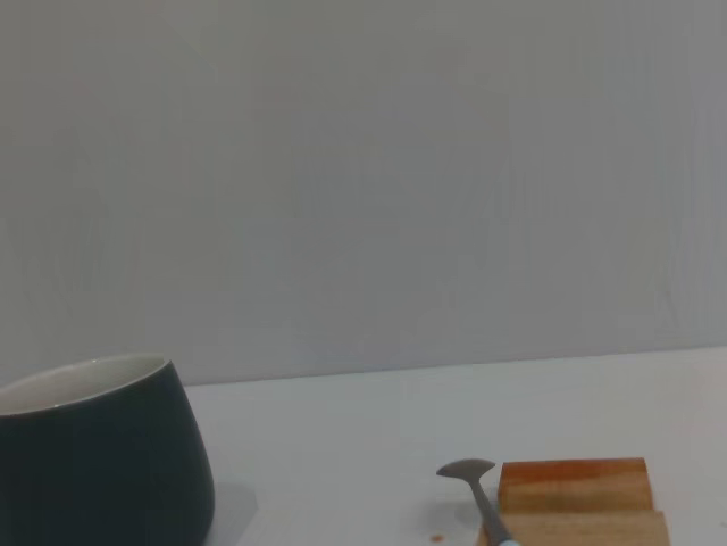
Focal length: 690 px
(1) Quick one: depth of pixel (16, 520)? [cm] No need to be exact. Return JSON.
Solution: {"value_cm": 28}
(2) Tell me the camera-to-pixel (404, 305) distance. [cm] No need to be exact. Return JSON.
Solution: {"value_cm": 54}
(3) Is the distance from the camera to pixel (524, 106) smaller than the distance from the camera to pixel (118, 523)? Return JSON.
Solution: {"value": false}
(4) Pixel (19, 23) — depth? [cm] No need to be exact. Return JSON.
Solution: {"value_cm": 52}
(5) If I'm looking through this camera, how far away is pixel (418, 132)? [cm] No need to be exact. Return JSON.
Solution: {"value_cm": 50}
